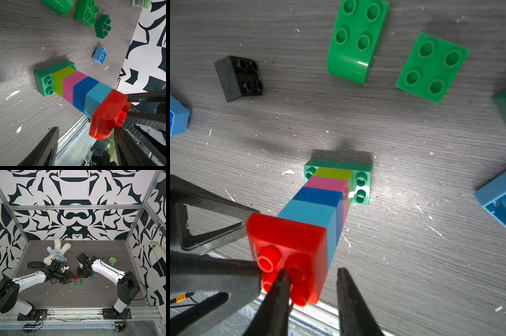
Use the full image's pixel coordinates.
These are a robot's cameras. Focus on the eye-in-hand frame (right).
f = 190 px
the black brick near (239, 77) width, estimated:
0.037 m
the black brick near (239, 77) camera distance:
0.164 m
